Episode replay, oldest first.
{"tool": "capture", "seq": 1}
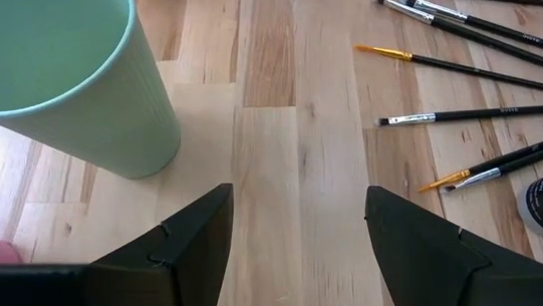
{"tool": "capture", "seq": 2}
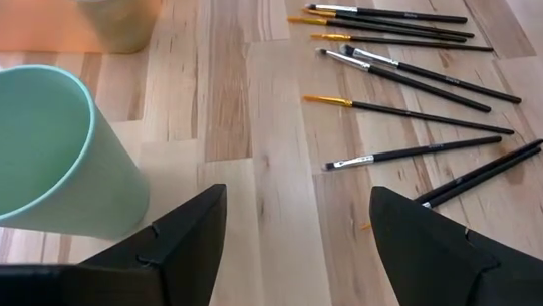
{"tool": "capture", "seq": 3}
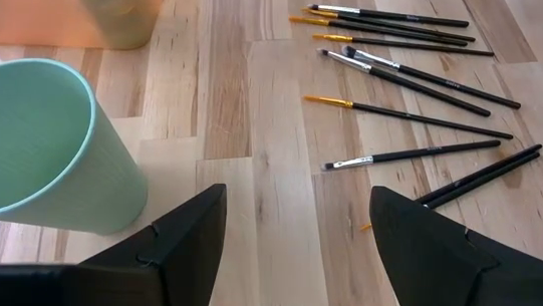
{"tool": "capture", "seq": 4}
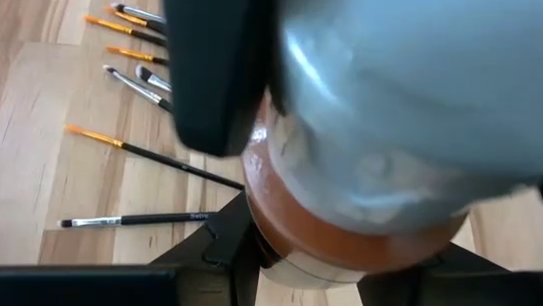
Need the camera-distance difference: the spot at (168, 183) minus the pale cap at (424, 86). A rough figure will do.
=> ~19 centimeters
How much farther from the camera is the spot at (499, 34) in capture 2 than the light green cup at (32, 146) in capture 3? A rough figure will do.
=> 10 centimeters
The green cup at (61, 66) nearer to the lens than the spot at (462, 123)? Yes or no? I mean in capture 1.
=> yes
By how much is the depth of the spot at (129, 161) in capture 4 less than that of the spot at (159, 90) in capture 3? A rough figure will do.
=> 5 centimeters
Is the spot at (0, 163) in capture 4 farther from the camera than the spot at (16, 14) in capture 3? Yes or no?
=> no
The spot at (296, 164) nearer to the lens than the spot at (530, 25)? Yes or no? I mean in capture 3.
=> yes
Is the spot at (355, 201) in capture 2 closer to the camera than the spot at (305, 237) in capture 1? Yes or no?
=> no
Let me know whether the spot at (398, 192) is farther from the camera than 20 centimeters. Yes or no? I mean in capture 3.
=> yes
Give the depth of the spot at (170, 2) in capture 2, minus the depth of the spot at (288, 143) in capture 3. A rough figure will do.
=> 7 centimeters
